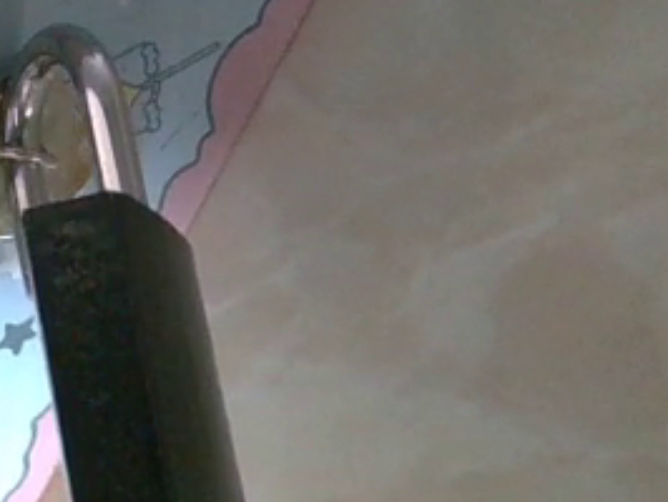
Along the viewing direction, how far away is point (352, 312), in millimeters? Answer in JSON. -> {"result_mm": 143}
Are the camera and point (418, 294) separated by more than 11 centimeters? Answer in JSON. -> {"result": true}
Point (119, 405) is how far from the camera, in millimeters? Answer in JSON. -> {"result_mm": 72}
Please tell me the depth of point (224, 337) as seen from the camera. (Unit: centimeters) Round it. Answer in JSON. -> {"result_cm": 15}
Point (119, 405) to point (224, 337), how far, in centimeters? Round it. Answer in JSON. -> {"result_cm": 8}
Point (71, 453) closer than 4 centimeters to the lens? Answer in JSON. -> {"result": false}
